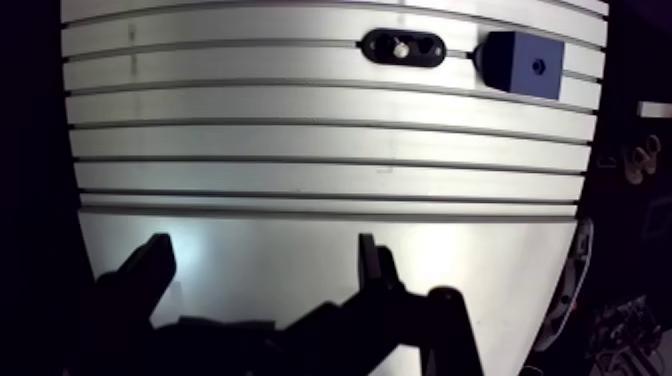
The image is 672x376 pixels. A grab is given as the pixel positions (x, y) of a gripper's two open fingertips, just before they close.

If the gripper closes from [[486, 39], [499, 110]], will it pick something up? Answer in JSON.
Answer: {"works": false, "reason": "slips"}

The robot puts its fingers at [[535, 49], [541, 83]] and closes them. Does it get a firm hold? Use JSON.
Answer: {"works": false, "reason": "too_narrow"}

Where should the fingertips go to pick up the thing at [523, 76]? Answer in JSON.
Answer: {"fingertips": [[515, 98], [521, 28]]}

